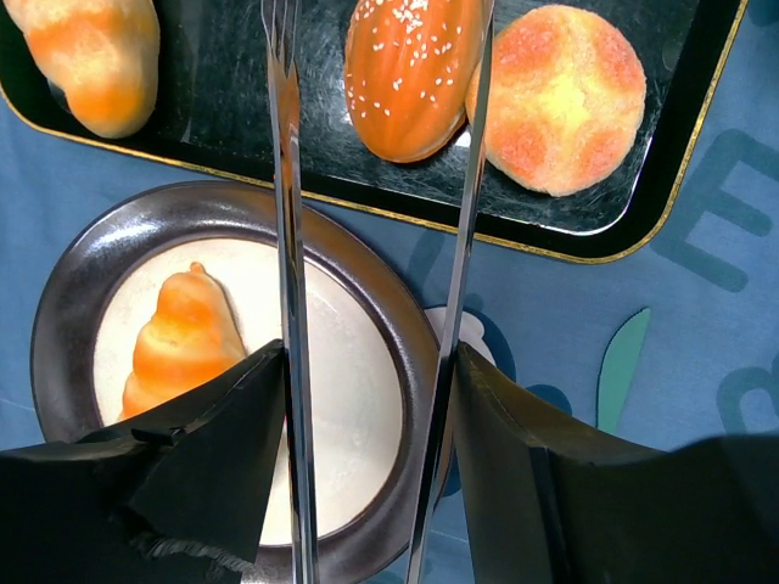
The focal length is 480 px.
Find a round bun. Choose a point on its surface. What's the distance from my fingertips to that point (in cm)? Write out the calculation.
Where the fingertips would meet: pixel (369, 352), depth ≈ 14.9 cm
Round bun: pixel (569, 82), depth ≈ 16.5 cm
Forward = object depth - fingertip depth = 16.5 - 14.9 = 1.6 cm
Right of the fingertips ≈ 6.9 cm
Down from the fingertips ≈ -9.2 cm
Distance = sqrt(forward^2 + right^2 + down^2) = sqrt(1.6^2 + 6.9^2 + (-9.2)^2) = 11.6 cm
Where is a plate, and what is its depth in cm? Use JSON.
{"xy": [374, 347], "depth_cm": 22.9}
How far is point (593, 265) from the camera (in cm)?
21.5
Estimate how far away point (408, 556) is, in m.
0.25
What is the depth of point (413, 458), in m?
0.23
